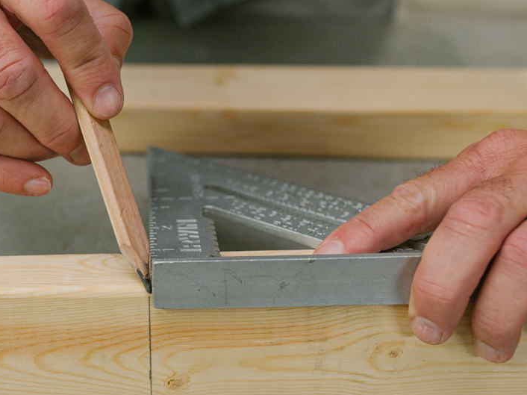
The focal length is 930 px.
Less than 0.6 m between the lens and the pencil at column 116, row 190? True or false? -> true
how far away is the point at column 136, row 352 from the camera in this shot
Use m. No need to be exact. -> 0.45 m, roughly.
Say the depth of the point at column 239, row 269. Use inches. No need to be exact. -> Approximately 16 in.
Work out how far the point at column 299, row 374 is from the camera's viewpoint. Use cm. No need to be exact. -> It's about 46 cm away.
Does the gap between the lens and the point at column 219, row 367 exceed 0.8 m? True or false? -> false
